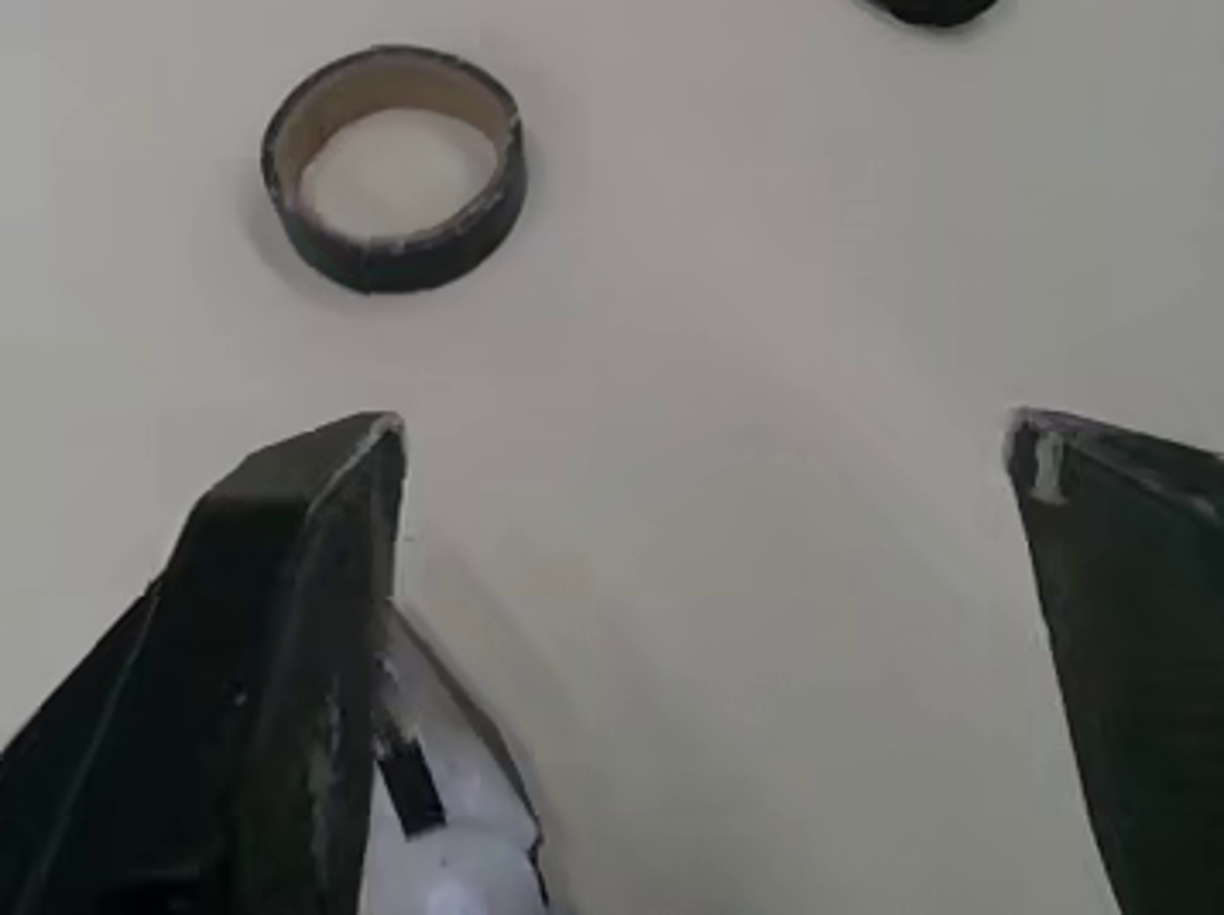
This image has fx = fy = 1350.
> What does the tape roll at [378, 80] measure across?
4.3 cm
